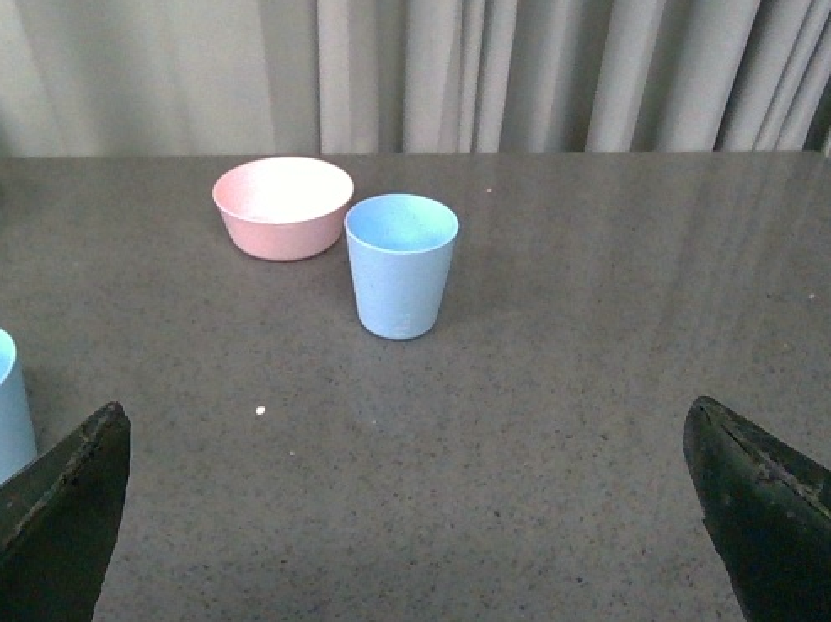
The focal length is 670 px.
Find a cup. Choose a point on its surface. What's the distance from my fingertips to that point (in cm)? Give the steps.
Where the fingertips would meet: pixel (402, 418), depth ≈ 10.0 cm
Cup: pixel (400, 233), depth ≈ 49.6 cm
Forward = object depth − fingertip depth = 49.6 − 10.0 = 39.6 cm
Right of the fingertips ≈ 3.0 cm
Down from the fingertips ≈ -4.8 cm
Total distance = √(forward² + right² + down²) = √(39.6² + 3.0² + (-4.8)²) = 40.0 cm
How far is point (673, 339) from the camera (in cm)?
47.8
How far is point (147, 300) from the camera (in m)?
0.518
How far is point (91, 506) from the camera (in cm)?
8.5
